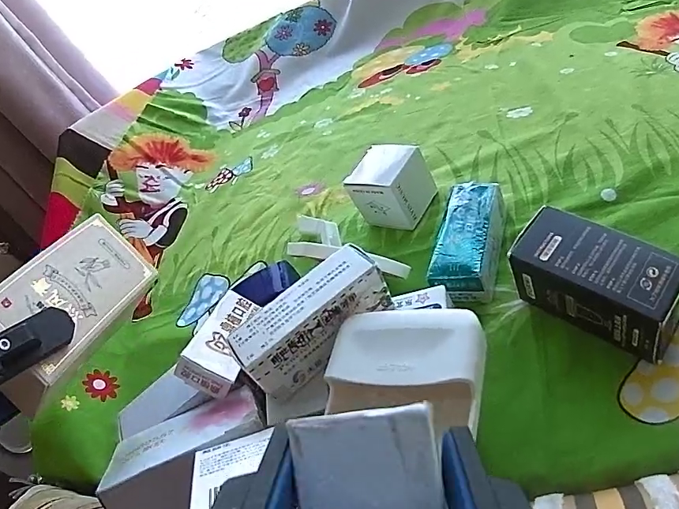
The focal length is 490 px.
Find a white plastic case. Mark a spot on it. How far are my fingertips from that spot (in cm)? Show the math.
Where the fingertips would meet: at (378, 443), depth ≈ 12.9 cm
White plastic case: at (407, 363), depth ≈ 18.4 cm
Ahead = object depth - fingertip depth = 18.4 - 12.9 = 5.5 cm
Right of the fingertips ≈ 1.1 cm
Down from the fingertips ≈ -1.6 cm
Straight-line distance = √(ahead² + right² + down²) = √(5.5² + 1.1² + (-1.6)²) = 5.8 cm
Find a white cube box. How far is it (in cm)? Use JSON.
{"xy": [389, 185], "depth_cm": 29.0}
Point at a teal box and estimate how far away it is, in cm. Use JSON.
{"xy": [464, 241], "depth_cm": 25.8}
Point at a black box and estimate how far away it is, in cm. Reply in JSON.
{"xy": [599, 282], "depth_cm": 19.7}
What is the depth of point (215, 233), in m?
0.428
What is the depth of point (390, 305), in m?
0.218
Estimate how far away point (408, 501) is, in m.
0.099
